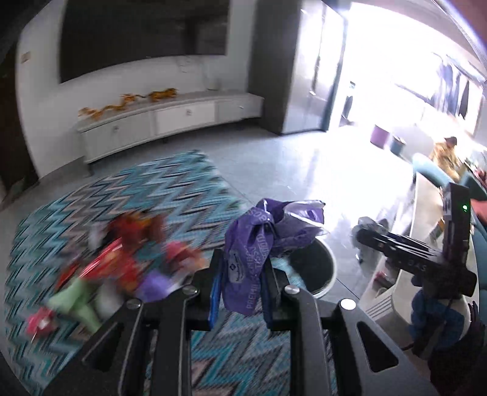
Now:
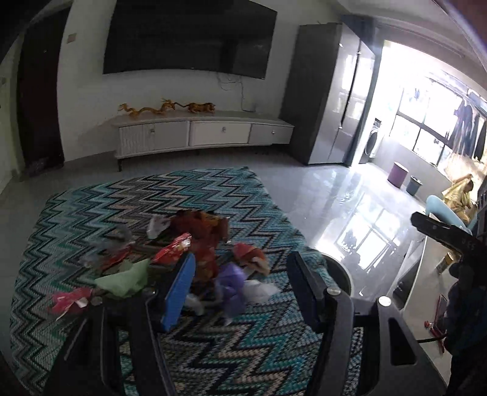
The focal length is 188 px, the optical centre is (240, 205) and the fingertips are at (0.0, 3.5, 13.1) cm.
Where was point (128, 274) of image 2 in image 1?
[69, 292]
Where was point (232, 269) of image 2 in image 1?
[150, 281]
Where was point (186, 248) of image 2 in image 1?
[112, 260]
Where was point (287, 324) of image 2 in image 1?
[229, 334]
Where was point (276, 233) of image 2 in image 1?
[221, 223]
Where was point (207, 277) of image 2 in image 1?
[127, 290]
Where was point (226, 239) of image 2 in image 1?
[159, 240]
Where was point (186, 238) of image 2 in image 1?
[114, 247]
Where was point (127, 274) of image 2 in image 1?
[68, 292]
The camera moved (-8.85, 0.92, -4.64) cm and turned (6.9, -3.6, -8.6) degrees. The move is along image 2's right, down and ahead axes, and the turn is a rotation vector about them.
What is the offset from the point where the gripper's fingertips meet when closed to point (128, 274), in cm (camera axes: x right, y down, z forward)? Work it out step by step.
Same point in image 1: (69, 292)
Lens distortion: too large to triangulate
Depth ~ 18.9 cm
Right of the camera ~ -13.8 cm
Down from the camera ~ 8.6 cm
From the fingertips = (right, down, depth) - fingertips = (-13.8, 8.6, 18.9) - (0.0, 3.5, 13.1) = (-13.8, 5.1, 5.8) cm
Is that point where the fingertips would close? no
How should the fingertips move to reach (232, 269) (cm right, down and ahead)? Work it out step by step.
Same point in image 1: (150, 281)
Lens distortion: too large to triangulate
Depth ~ 21.9 cm
Right of the camera ~ -1.0 cm
Down from the camera ~ 7.9 cm
From the fingertips = (right, down, depth) - fingertips = (-1.0, 7.9, 21.9) - (0.0, 3.5, 13.1) = (-1.0, 4.4, 8.8) cm
Is that point where the fingertips would close? no
